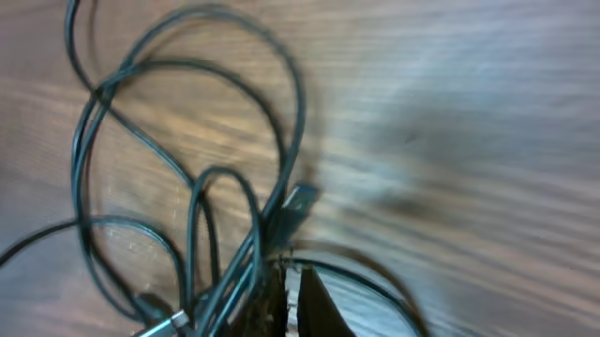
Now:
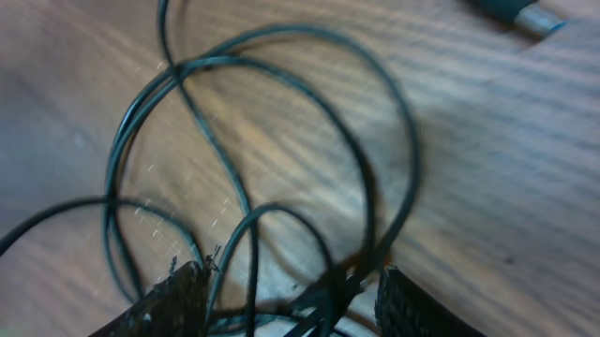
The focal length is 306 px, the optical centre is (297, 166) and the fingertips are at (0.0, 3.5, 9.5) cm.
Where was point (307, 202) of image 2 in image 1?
[237, 161]
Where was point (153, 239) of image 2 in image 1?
[131, 252]
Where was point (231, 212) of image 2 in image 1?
[183, 198]
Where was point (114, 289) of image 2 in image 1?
[114, 313]
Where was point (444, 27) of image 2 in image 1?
out of view
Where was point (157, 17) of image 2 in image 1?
[66, 48]
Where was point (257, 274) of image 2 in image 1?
[216, 238]
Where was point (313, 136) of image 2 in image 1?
[224, 103]
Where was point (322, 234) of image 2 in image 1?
[247, 180]
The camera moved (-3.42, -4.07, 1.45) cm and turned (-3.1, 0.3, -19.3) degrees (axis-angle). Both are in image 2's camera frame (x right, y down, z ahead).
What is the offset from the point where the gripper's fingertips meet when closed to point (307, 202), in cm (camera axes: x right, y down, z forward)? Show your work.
Match in image 1: (237, 161)
Lens distortion: small
Corrected for the turn = (237, 161) rotated by (3.1, -0.3, 19.3) degrees = (243, 125)
Parallax in y = 125 - 202 = -77 px
Pixels from centre = 125 - 166 = -41 px
Depth = (focal length * move down - pixels from centre * move ahead) / parallax = (306 * (-4.07) - (-41) * 1.45) / (-77) = (-1245.42 - (-59.45)) / (-77) = -1185.97 / (-77) = 15.4 cm
Right of the camera = (x - centre x) * depth / focal length = (307 - 297) * 15.4 / 306 = 0.5 cm
Down from the camera = (y - centre y) * depth / focal length = (202 - 166) * 15.4 / 306 = 1.8 cm
From the fingertips = (right, down, depth) - fingertips = (0.5, 1.8, 15.4) - (0.0, 3.5, 9.5) = (0.5, -1.7, 5.9) cm
Between the fingers? no
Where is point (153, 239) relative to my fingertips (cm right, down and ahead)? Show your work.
Match in image 1: (131, 252)
Lens distortion: small
Corrected for the turn = (131, 252) rotated by (3.1, -0.3, 19.3) degrees = (114, 176)
Parallax in y = 176 - 239 = -63 px
Pixels from centre = 176 - 166 = 10 px
Depth = (focal length * move down - pixels from centre * move ahead) / parallax = (306 * (-4.07) - 10 * 1.45) / (-63) = (-1245.42 - 14.5) / (-63) = -1259.92 / (-63) = 20.0 cm
Right of the camera = (x - centre x) * depth / focal length = (153 - 297) * 20.0 / 306 = -9.4 cm
Down from the camera = (y - centre y) * depth / focal length = (239 - 166) * 20.0 / 306 = 4.8 cm
From the fingertips = (right, down, depth) - fingertips = (-9.4, 4.8, 20.0) - (0.0, 3.5, 9.5) = (-9.4, 1.3, 10.5) cm
Between the fingers? no
